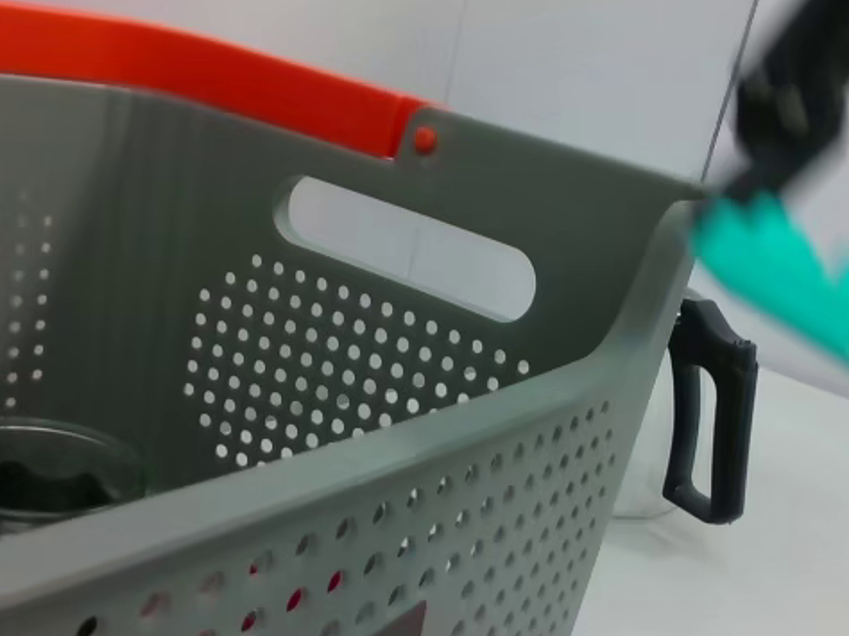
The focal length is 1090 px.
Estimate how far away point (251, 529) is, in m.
0.153
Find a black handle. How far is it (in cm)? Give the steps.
Position in the image: (706, 344)
Endpoints: (706, 522), (715, 305)
Size in the image = √((715 - 706)² + (522 - 305)²) = 217 px
Real size ≈ 10.5 cm
Distance from the camera = focal length × real size / size in the image = 1090 × 10.5 / 217 = 52.7 cm
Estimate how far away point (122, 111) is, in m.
0.413
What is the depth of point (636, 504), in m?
0.577
